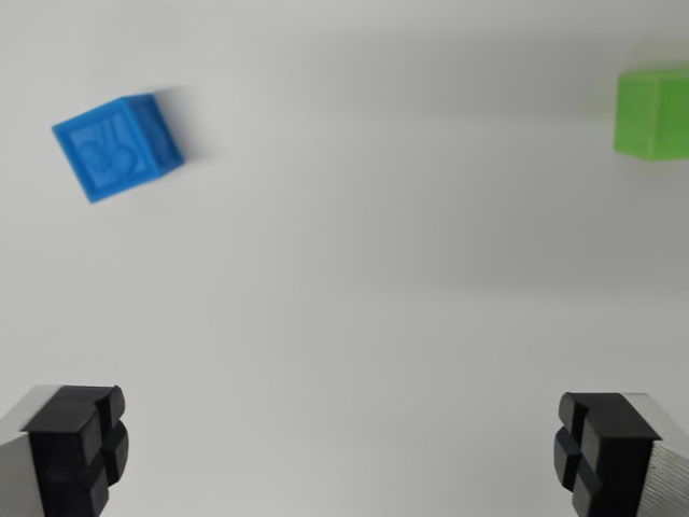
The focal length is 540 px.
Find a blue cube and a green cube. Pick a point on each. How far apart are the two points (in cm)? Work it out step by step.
Blue cube: pixel (116, 145), depth ≈ 35.9 cm
Green cube: pixel (656, 114), depth ≈ 34.4 cm
Difference across the image ≈ 34.5 cm
Depth difference = 35.9 - 34.4 = 1.5 cm
Total distance = √(difference across the image² + depth difference²) = √(34.5² + 1.5²) = 34.5 cm
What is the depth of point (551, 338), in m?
0.452
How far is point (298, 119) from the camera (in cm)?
39.9
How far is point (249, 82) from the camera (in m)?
0.392
